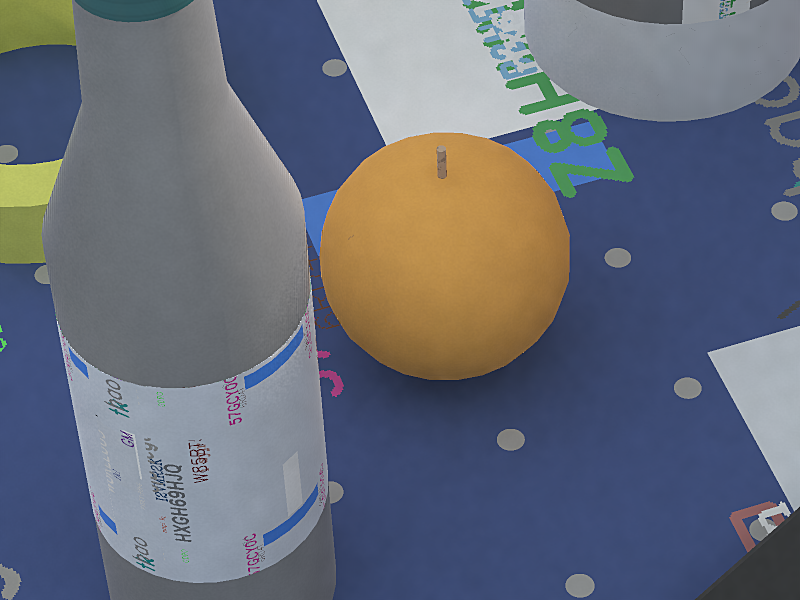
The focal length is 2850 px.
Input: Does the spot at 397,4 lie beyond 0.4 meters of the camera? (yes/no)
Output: Yes.
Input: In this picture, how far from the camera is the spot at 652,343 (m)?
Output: 0.802 meters.
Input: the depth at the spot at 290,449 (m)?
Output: 0.682 meters.
